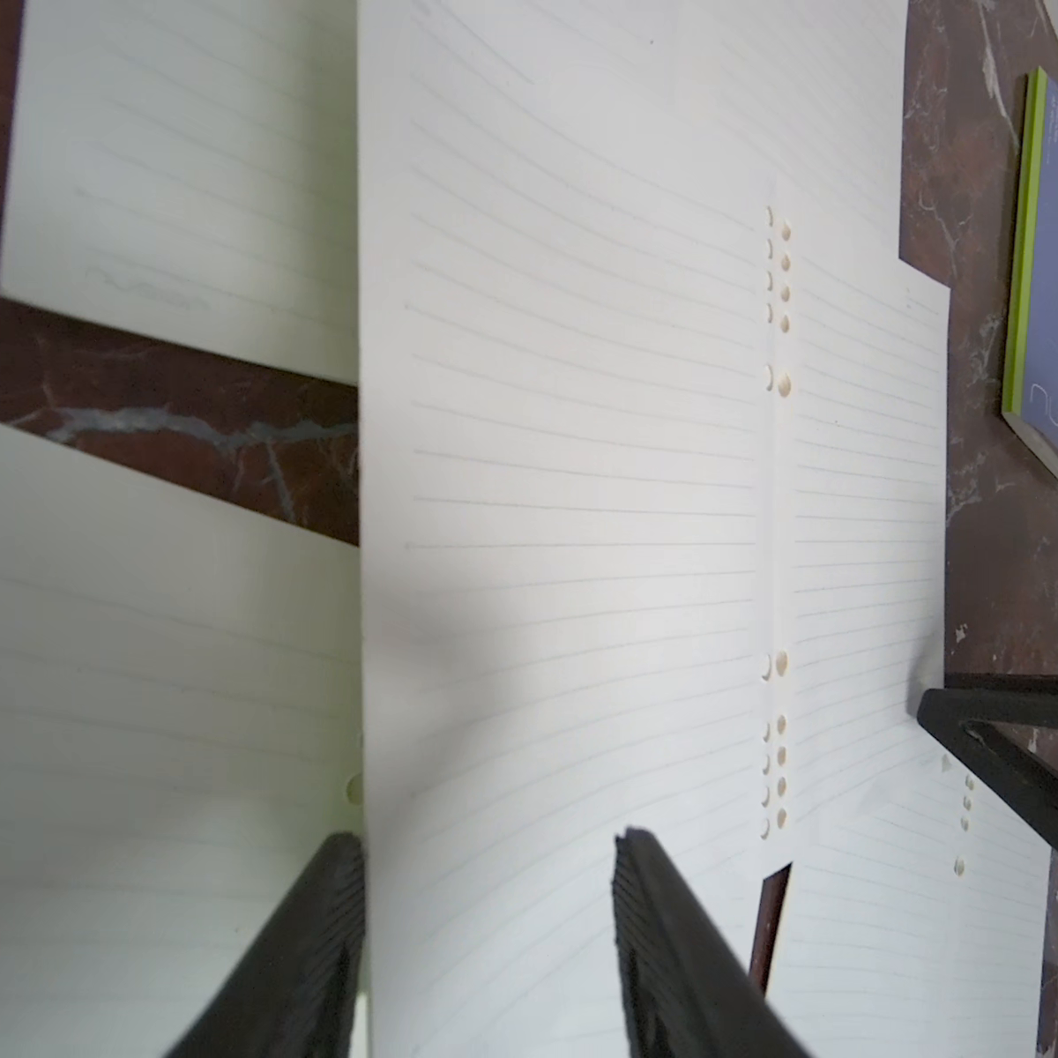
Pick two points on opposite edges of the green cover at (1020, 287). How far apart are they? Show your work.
Physical span ≈ 20.9 cm
Edge pixels: (1010, 415), (1038, 68)
Apparent span = √((1038 − 1010)² + (415 − 68)²) = 348 px
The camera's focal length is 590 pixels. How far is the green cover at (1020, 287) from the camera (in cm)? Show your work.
Depth = focal length × physical span ÷ apparent span = 590 × 20.9 ÷ 348 = 35.4 cm
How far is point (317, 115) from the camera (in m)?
0.113
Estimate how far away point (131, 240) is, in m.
0.098
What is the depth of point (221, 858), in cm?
10.6
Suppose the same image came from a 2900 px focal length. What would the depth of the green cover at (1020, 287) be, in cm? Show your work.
Depth = focal length × physical span ÷ apparent span = 2900 × 20.9 ÷ 348 = 174.2 cm
